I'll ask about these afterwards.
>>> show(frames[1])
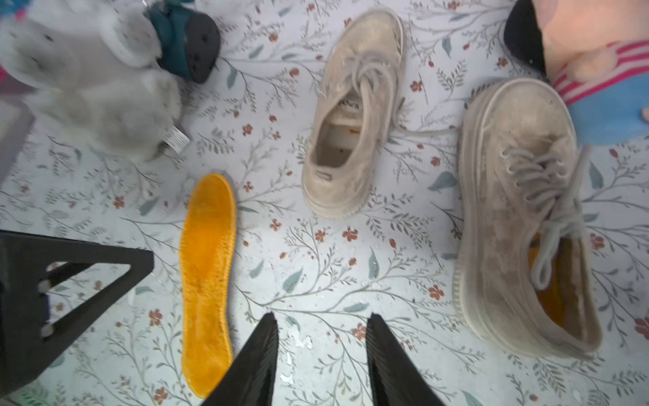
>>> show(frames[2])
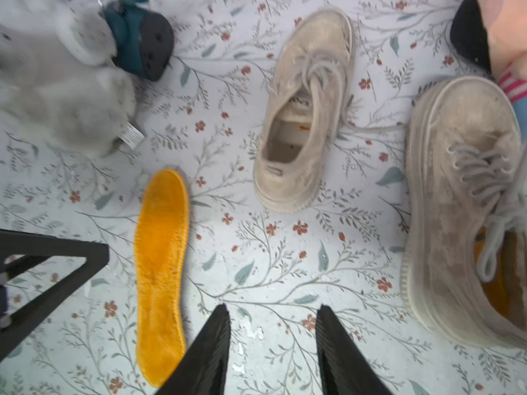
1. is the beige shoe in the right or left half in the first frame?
Right.
